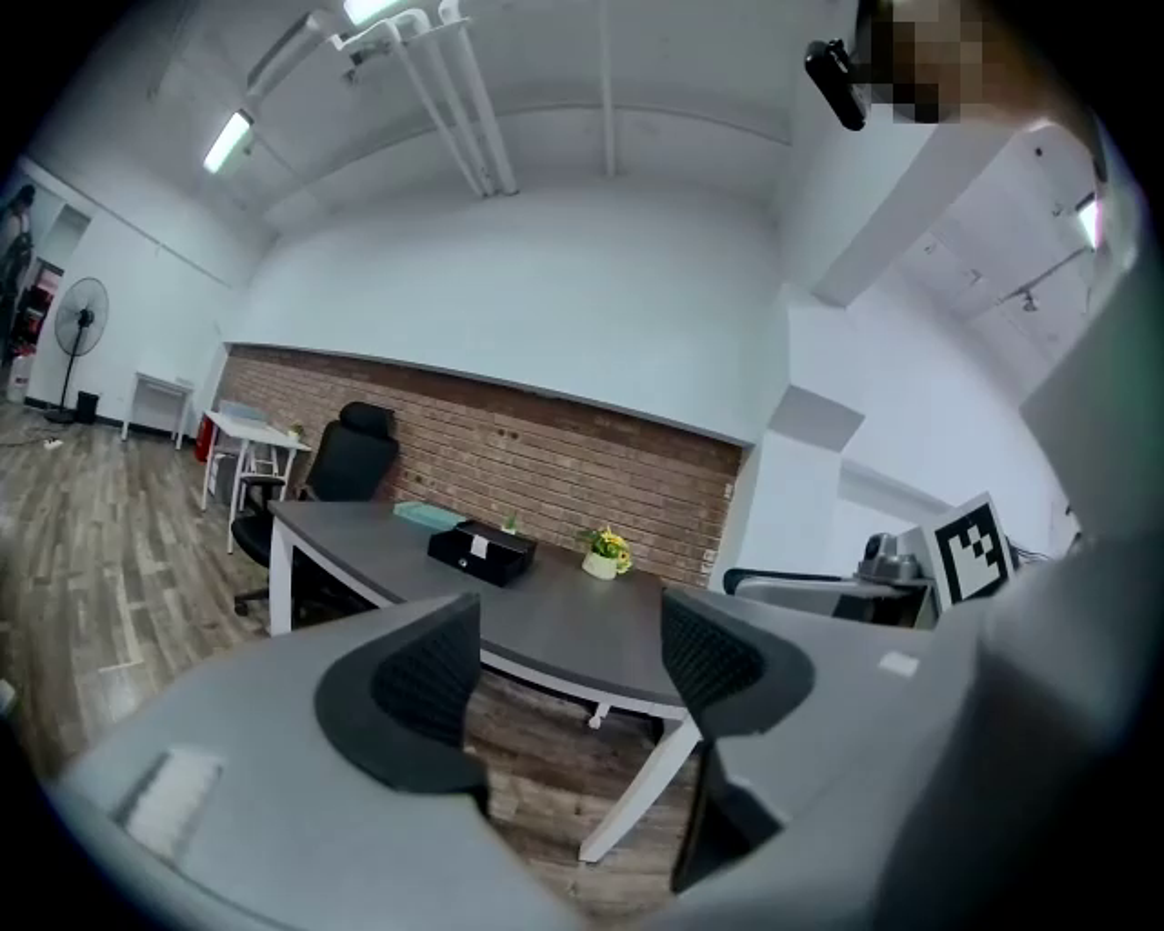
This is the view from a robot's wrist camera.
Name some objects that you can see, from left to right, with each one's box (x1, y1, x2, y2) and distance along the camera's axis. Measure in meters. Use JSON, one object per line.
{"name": "black office chair", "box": [231, 402, 398, 616], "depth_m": 1.216}
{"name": "black box", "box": [427, 520, 537, 587], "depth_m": 0.718}
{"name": "potted yellow flower", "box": [582, 526, 633, 580], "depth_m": 0.954}

